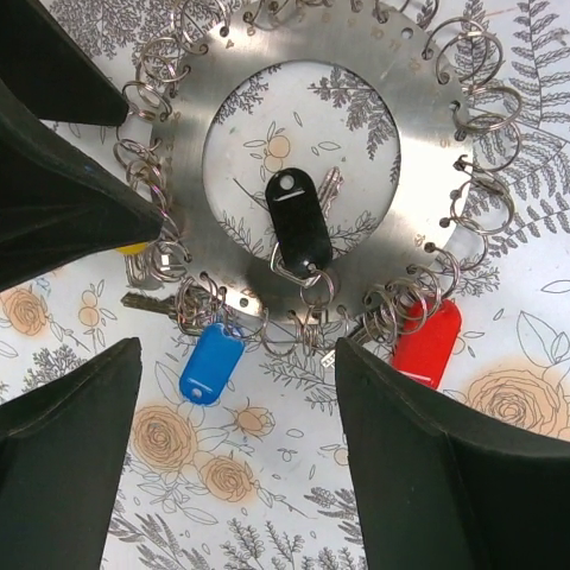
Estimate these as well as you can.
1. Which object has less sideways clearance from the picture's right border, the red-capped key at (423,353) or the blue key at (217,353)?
The red-capped key.
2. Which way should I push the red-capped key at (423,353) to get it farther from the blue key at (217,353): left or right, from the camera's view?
Right.
